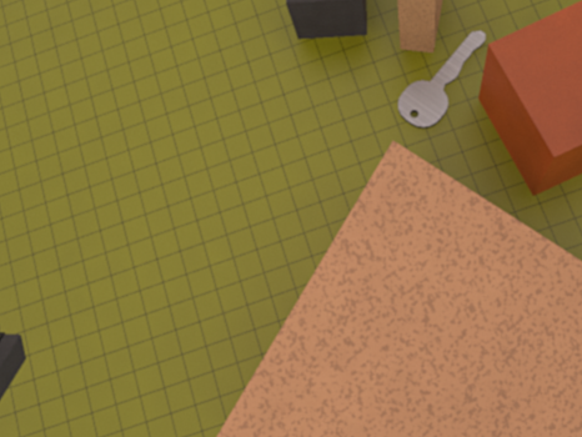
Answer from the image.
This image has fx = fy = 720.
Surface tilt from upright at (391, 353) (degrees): 71
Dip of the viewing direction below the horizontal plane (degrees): 72
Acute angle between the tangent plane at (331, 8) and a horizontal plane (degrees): 90
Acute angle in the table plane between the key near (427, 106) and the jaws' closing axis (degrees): 51
